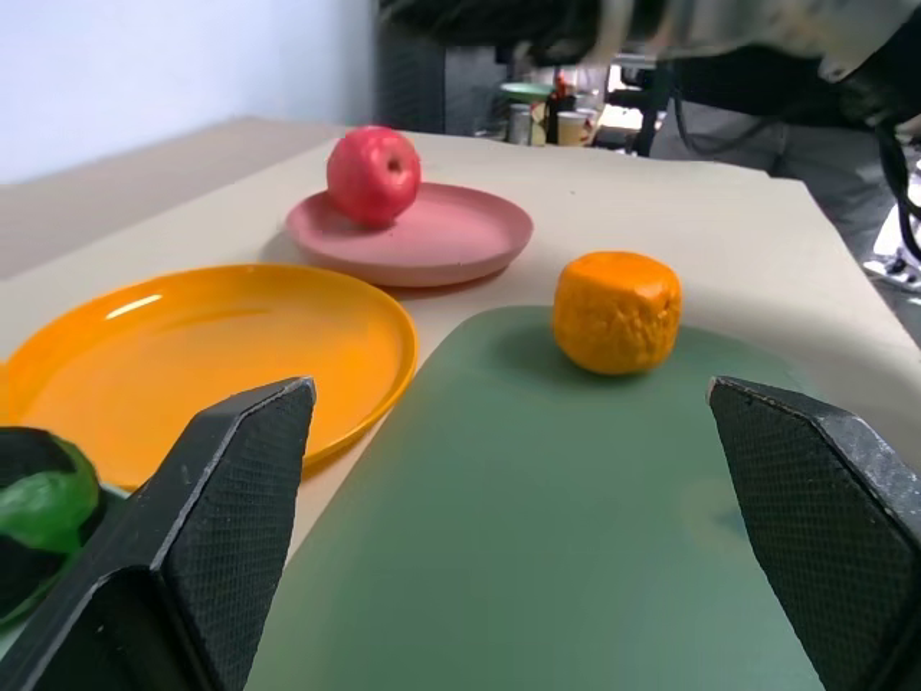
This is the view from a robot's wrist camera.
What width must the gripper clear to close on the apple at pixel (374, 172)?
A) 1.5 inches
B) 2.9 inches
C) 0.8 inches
B)
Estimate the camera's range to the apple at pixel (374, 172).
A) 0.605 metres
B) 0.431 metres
B)
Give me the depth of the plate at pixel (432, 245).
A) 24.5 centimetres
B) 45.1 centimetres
B)
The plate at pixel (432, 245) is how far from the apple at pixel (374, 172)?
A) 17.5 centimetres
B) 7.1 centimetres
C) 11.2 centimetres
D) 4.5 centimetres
B)
